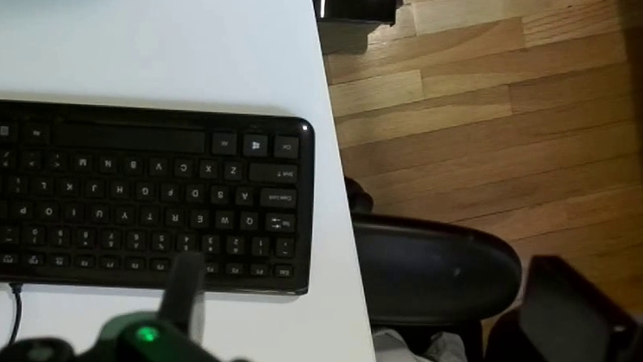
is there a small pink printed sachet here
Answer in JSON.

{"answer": false}

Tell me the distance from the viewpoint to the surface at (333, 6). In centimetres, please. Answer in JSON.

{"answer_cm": 109.4}

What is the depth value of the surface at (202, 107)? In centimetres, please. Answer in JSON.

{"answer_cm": 46.3}

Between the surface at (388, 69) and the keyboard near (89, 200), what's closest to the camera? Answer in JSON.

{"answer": "keyboard near (89, 200)"}

